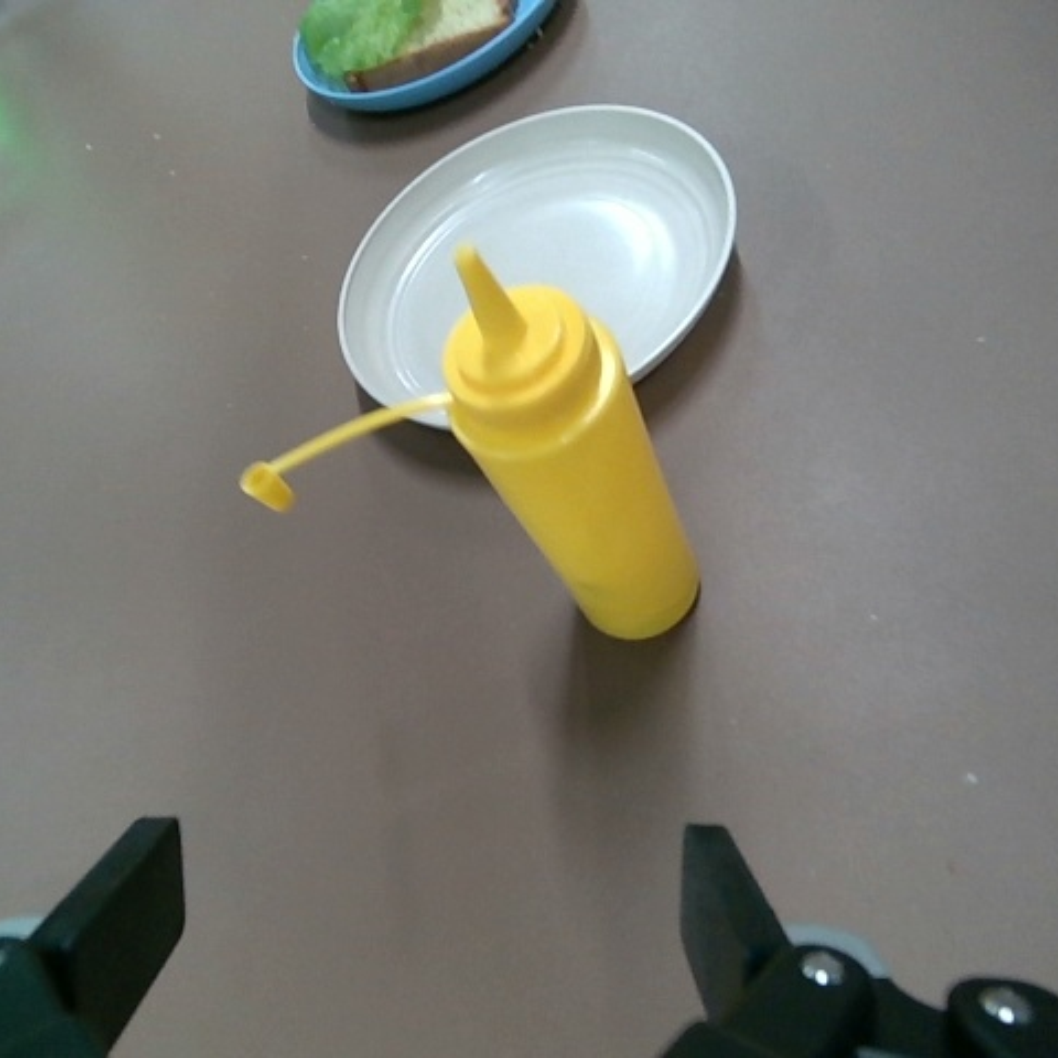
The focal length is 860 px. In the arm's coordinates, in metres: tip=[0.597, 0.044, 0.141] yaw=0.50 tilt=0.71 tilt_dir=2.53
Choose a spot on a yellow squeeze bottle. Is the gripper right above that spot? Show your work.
Yellow squeeze bottle: at (543, 408)
Where the gripper would land: (619, 904)
Error right in the picture ~ 0.026 m (as if seen from straight overhead; perspective puts the point's pixel left of the landing spot)
Error up in the picture ~ 0.095 m
Picture right, in the arm's axes = (cos(yaw), sin(yaw)) = (cos(0.50), sin(0.50)) = (0.878, 0.479)
Picture up, in the arm's axes = (-sin(yaw), cos(yaw)) = (-0.479, 0.878)
Move = error right * picture right + error up * picture up = 0.026 * (0.878, 0.479) + 0.095 * (-0.479, 0.878) = (-0.023, 0.096) m
New position = tip + move = (0.597, 0.044) + (-0.023, 0.096) = (0.574, 0.140) m
Distance to move = sqrt((-0.023)**2 + 0.096**2) = 0.099 m
Lined up (within 0.02 m)? 0.099 >= 0.02, so no
